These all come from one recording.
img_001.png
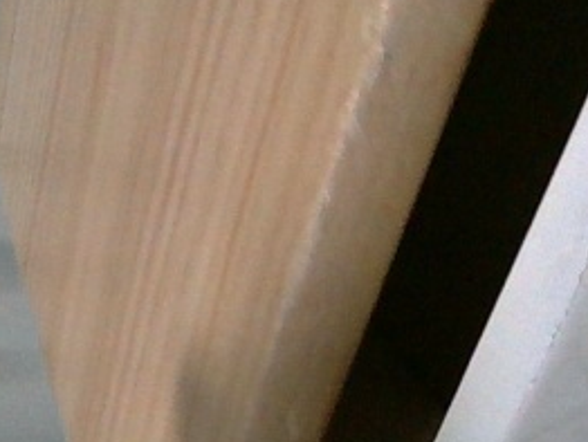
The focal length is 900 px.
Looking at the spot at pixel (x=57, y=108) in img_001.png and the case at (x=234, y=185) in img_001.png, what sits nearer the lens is the case at (x=234, y=185) in img_001.png.
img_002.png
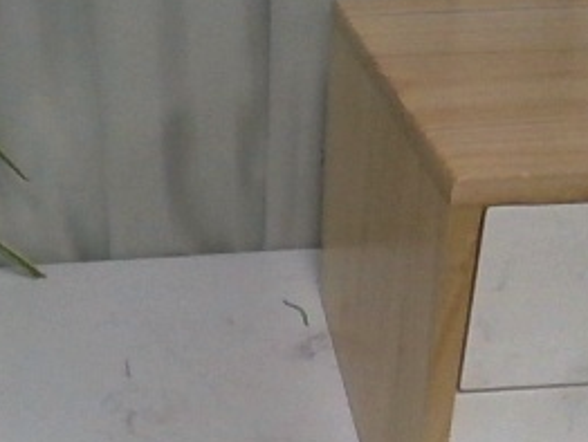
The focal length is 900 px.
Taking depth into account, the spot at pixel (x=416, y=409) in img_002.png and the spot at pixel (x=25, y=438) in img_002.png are 25 cm apart.
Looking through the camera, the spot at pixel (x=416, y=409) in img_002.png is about 37 cm away.
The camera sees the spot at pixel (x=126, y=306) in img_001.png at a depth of 16 cm.
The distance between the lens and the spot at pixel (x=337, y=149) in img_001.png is 10 cm.
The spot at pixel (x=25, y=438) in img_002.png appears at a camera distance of 50 cm.
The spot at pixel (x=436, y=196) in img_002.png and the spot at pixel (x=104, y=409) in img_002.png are 28 cm apart.
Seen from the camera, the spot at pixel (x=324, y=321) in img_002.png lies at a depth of 61 cm.
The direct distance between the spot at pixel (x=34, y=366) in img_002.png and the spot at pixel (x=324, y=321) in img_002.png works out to 20 cm.
